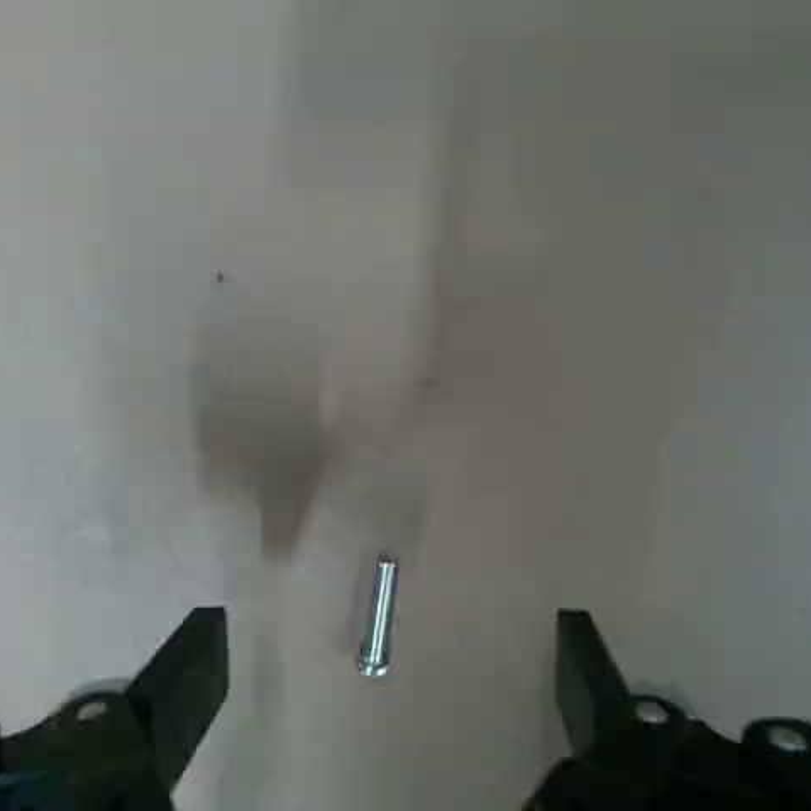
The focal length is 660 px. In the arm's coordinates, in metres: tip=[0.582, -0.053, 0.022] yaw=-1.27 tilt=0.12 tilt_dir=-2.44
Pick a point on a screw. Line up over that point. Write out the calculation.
Screw: at (375, 617)
Going straight down, the gripper lands at: (396, 575)
Gap right in the image: about -0.006 m
Gap up in the image: about -0.014 m
Image right, in the arm's axes = (cos(yaw), sin(yaw)) = (cos(-1.27), sin(-1.27)) = (0.296, -0.955)
Image up, in the arm's axes = (-sin(yaw), cos(yaw)) = (0.955, 0.296)
Move = gap right * image right + gap up * image up = -0.006 * (0.296, -0.955) + (-0.014) * (0.955, 0.296) = (-0.015, 0.002) m
Goal = tip + move = (0.582, -0.053) + (-0.015, 0.002) = (0.567, -0.051) m
Distance to move = sqrt((-0.015)^2 + 0.002^2) = 0.015 m
Lined up already (within 0.02 m)? 0.015 < 0.02, so yes
